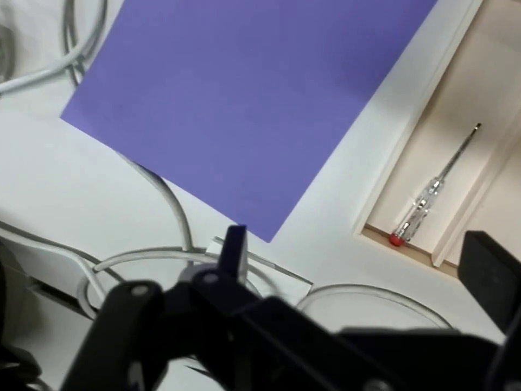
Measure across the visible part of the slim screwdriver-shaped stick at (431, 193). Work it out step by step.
Physical span ≈ 12.7 cm
Opposite edges: (394, 245), (470, 142)
Span in the image = √((470 − 394)² + (245 − 142)²) = 128 px
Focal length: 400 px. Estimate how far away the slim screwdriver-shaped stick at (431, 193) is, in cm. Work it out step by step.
Distance = focal length × physical span ÷ span in the image = 400 × 12.7 ÷ 128 = 39.7 cm
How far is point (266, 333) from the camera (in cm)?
8.6
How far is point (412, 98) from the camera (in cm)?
38.4
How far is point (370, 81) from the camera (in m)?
0.386
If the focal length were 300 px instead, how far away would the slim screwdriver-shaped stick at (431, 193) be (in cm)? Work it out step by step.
Distance = focal length × physical span ÷ span in the image = 300 × 12.7 ÷ 128 = 29.8 cm
